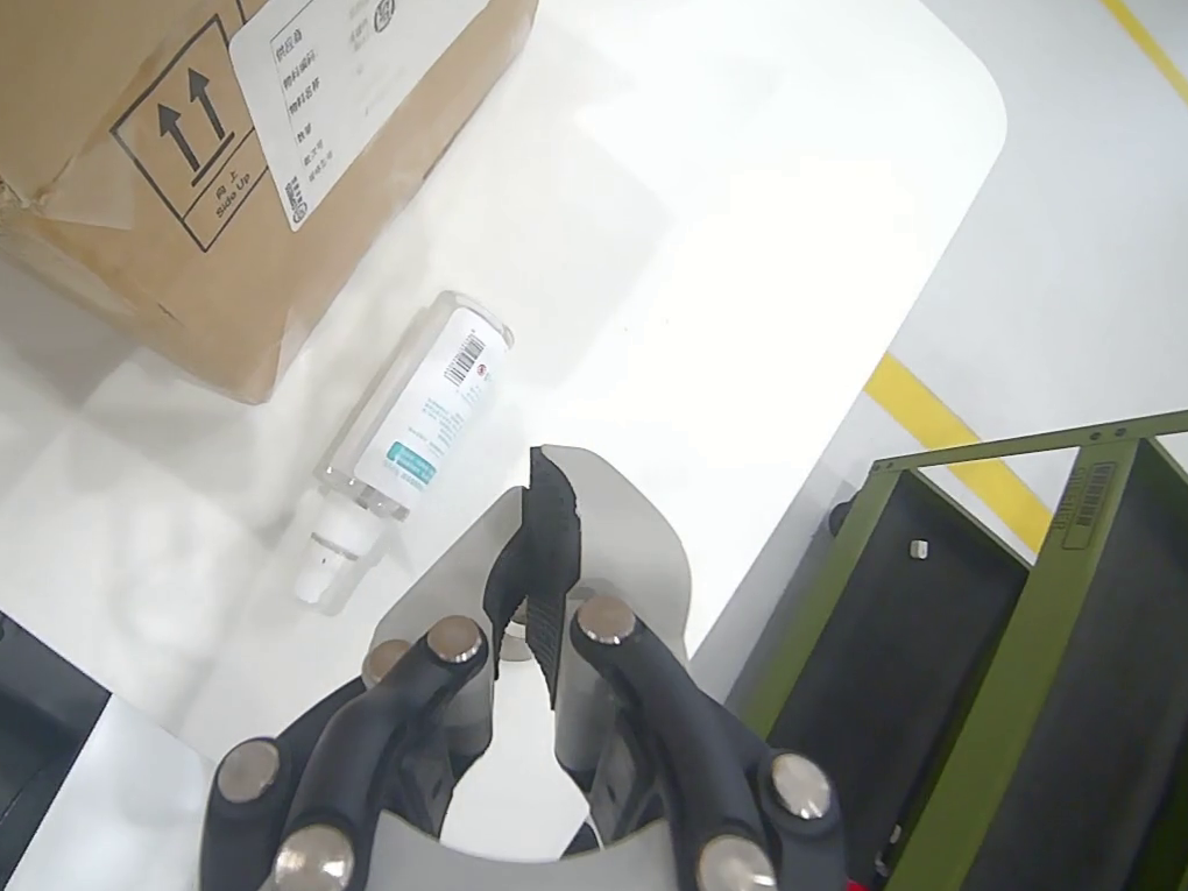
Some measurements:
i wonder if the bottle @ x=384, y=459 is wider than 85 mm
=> no
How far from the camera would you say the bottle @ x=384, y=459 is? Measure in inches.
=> Close to 8.9 in.
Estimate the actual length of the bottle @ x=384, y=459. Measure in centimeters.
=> That's around 14.0 cm.
